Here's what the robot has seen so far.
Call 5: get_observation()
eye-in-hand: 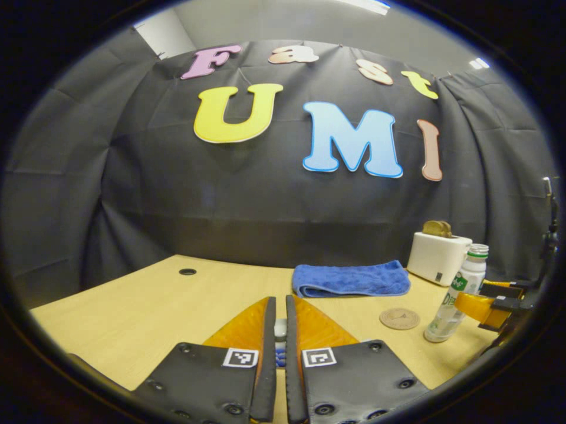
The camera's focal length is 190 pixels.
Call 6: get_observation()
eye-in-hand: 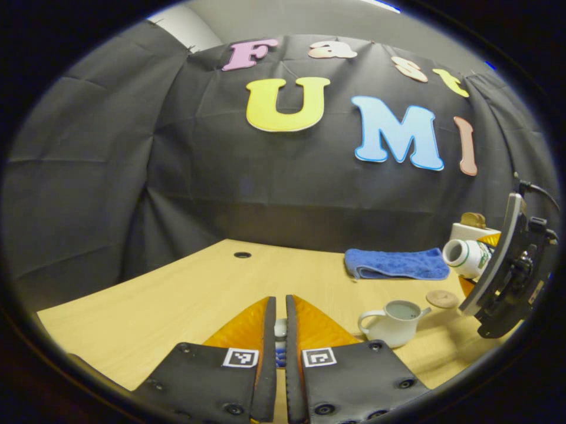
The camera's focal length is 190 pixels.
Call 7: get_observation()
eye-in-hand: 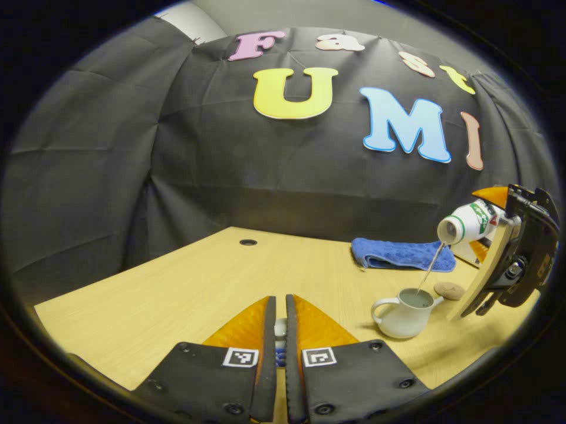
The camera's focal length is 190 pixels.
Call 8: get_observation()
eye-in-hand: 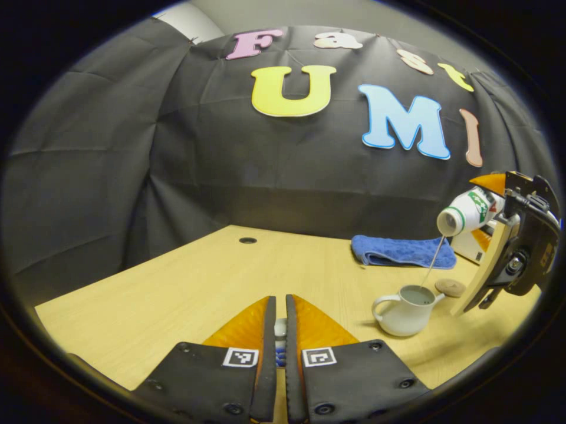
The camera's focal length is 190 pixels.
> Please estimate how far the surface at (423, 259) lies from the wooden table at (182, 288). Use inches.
24.3
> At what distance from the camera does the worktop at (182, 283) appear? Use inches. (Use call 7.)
12.4
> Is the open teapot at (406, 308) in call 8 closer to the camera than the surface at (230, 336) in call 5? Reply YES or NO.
NO
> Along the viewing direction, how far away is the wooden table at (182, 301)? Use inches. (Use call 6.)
11.7
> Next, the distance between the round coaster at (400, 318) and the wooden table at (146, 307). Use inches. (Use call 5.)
22.0
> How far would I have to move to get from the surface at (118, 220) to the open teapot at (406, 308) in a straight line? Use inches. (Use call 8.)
38.1
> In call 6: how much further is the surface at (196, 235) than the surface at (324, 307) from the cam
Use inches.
19.3
